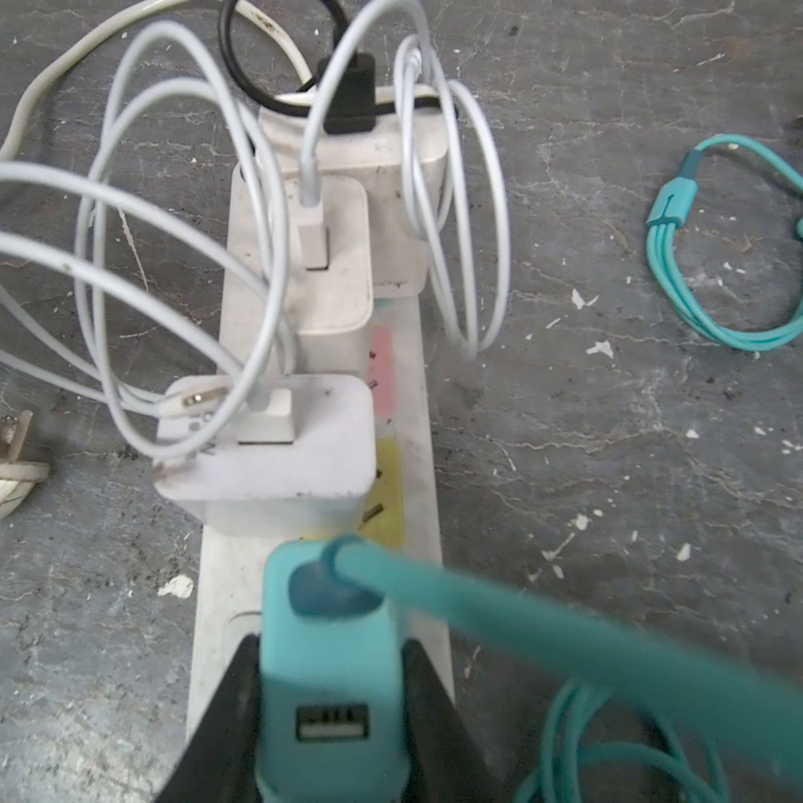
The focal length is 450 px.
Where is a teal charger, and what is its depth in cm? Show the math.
Position in the image: (330, 734)
Opposite edges: (259, 672), (402, 672)
Size in the image = 402 - 259 = 143 px
Actual size ≈ 2.5 cm
Depth = focal length · actual size / size in the image = 450 · 2.5 / 143 = 7.9 cm
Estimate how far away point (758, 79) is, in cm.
24.8
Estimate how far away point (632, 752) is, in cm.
13.4
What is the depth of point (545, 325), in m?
0.201
